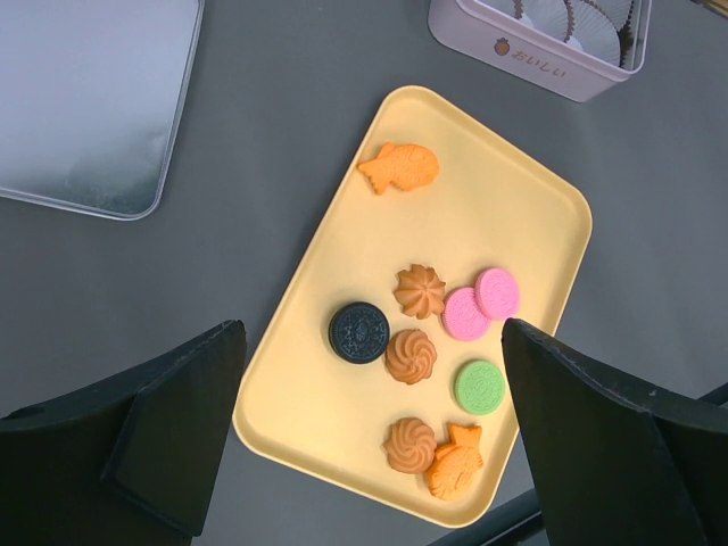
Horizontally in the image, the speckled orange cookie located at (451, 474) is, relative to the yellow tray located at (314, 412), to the right.
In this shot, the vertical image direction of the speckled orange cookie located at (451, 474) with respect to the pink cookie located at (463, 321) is down.
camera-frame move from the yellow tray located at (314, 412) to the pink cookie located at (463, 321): 4.6 inches right, 2.5 inches up and 1.4 inches forward
